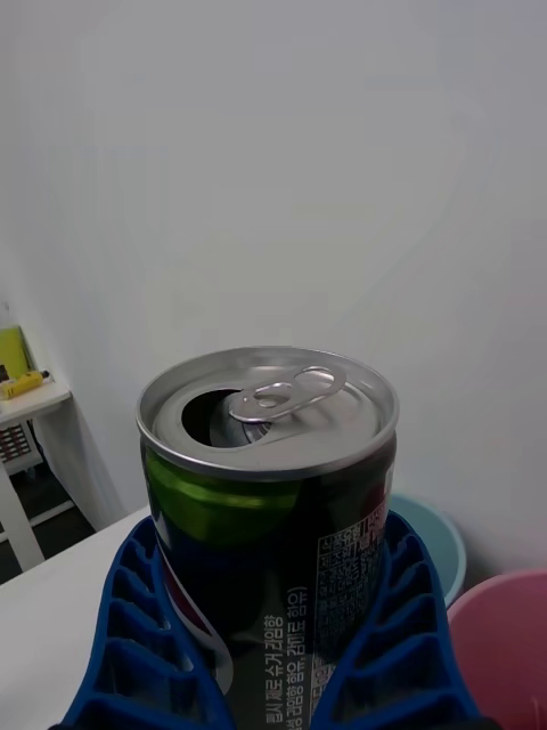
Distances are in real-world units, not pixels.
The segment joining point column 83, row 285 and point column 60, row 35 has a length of 462 mm.
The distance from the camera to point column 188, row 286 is 603 mm.
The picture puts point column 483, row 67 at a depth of 245 mm.
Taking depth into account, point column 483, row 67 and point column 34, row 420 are 2922 mm apart.
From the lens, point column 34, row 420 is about 2687 mm away.
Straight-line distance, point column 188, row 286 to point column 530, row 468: 451 mm.
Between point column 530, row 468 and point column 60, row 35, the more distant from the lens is point column 60, row 35.
